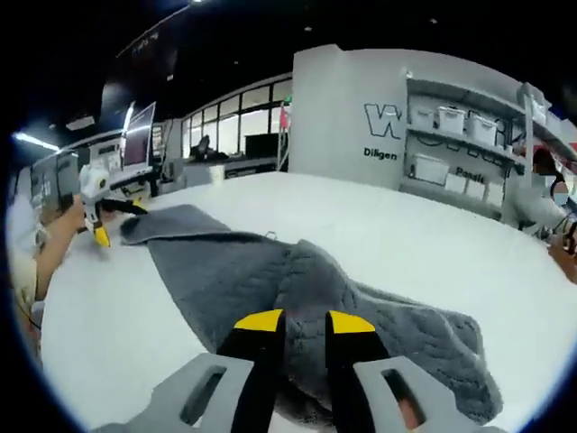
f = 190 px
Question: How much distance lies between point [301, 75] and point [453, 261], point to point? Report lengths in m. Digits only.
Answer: 3.13

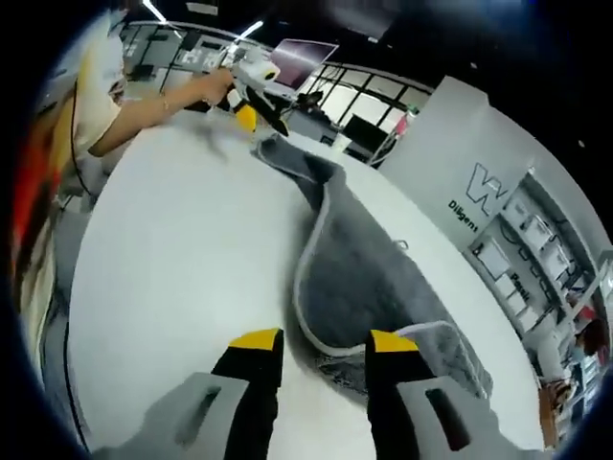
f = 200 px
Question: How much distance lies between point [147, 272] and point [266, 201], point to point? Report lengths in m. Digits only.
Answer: 0.18

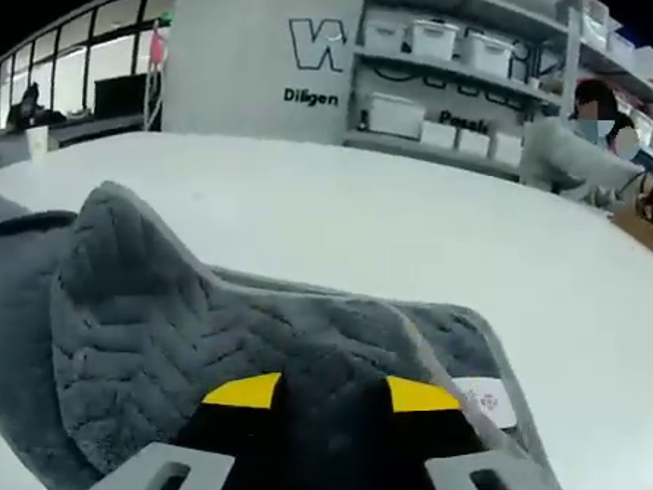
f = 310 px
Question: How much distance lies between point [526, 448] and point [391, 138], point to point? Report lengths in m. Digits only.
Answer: 2.03

